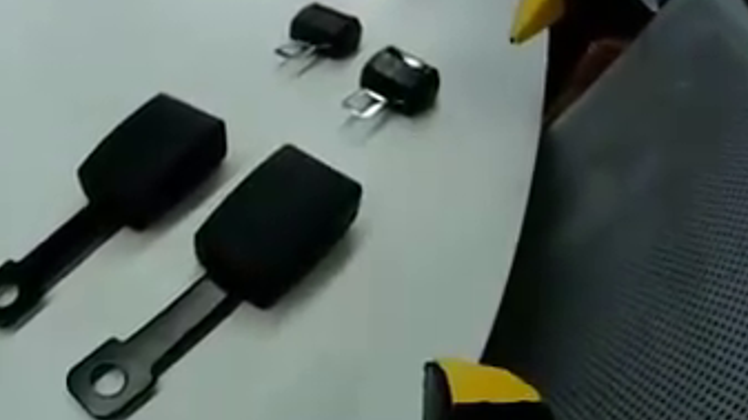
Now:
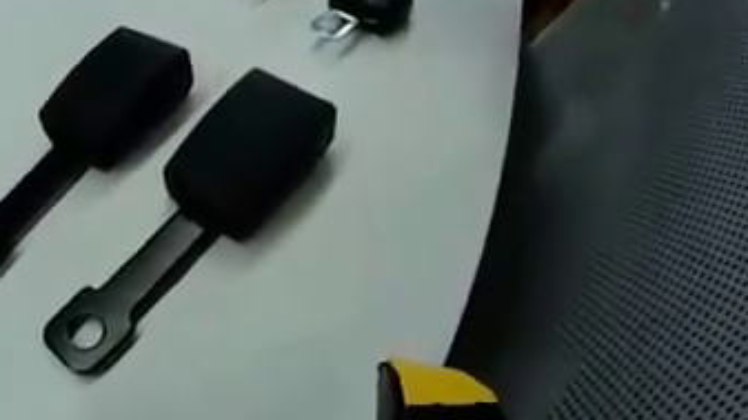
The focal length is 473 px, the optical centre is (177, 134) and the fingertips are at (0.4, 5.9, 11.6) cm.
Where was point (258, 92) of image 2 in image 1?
[289, 167]
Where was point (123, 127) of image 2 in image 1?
[157, 190]
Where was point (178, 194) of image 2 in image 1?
[207, 258]
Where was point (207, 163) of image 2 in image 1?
[236, 231]
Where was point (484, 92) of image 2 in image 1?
[504, 171]
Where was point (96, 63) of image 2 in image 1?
[135, 126]
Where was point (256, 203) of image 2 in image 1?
[281, 272]
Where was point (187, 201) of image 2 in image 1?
[215, 265]
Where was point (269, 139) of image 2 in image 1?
[297, 213]
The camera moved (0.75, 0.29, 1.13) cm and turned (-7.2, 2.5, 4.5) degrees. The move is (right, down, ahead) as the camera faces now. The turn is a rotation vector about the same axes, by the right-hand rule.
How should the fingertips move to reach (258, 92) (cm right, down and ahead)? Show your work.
In image 1: (289, 167)
Lens distortion: too large to triangulate
Depth ≈ 22.0 cm
Right of the camera = (x − centre x) × depth ÷ focal length = (258 − 177) × 22.0 ÷ 473 = 3.8 cm
Down from the camera = (y − centre y) × depth ÷ focal length = (92 − 134) × 22.0 ÷ 473 = -2.0 cm
Offset = (right, down, depth) − fingertips = (3.8, -2.0, 22.0) − (0.4, 5.9, 11.6) = (3.4, -7.9, 10.4) cm
If I closed now, would that point be between the fingertips? no
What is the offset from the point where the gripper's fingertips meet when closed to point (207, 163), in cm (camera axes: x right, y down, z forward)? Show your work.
In image 1: (236, 231)
Lens distortion: too large to triangulate
Depth ≈ 20.0 cm
Right of the camera = (x − centre x) × depth ÷ focal length = (207 − 177) × 20.0 ÷ 473 = 1.3 cm
Down from the camera = (y − centre y) × depth ÷ focal length = (163 − 134) × 20.0 ÷ 473 = 1.2 cm
Offset = (right, down, depth) − fingertips = (1.3, 1.2, 20.0) − (0.4, 5.9, 11.6) = (0.9, -4.7, 8.4) cm
If I closed now, would that point be between the fingertips? no
